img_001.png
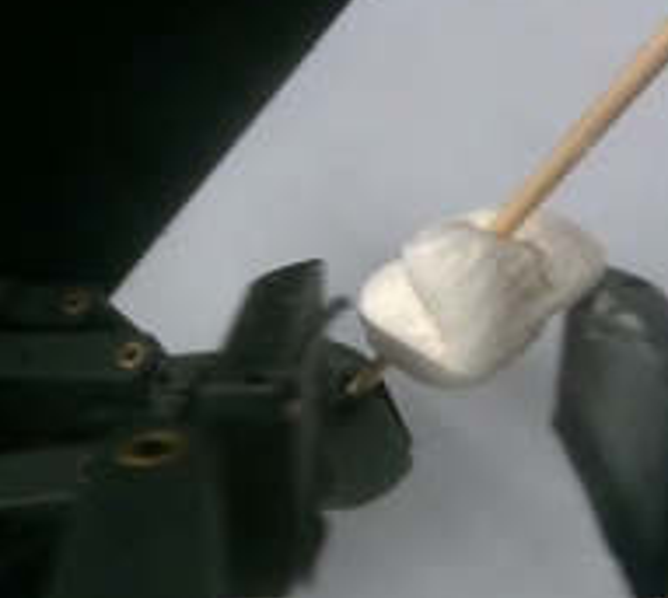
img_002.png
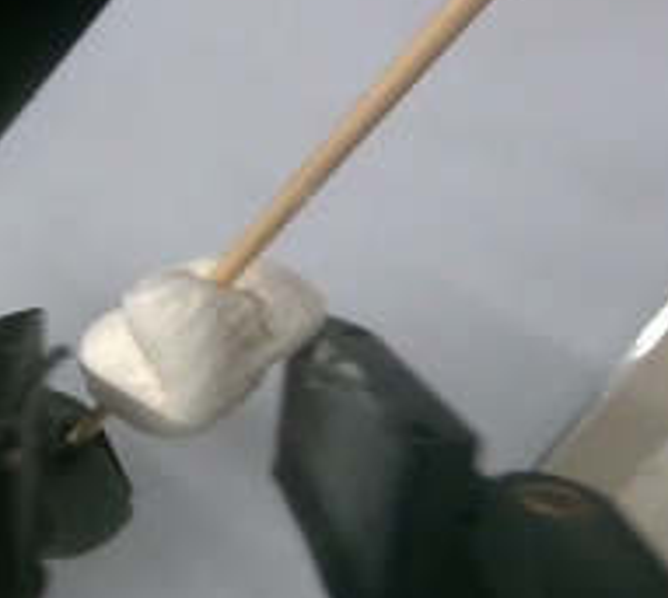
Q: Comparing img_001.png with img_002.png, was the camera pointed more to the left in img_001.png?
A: Yes
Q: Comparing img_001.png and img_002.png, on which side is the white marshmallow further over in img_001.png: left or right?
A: Right
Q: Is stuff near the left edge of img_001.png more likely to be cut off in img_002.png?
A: Yes
